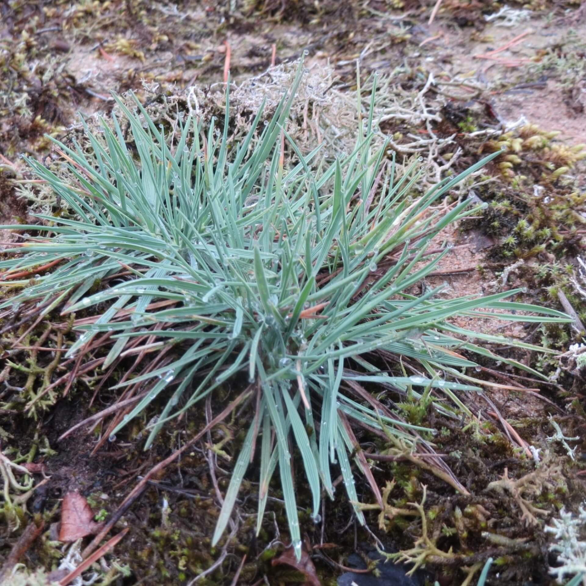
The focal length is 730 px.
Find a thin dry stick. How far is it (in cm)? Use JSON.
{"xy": [159, 469], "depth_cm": 20.4}
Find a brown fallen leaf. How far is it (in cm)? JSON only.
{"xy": [77, 518], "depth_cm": 20.1}
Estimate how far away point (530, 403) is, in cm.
23.7
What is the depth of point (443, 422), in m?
0.217
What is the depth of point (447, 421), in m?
0.219
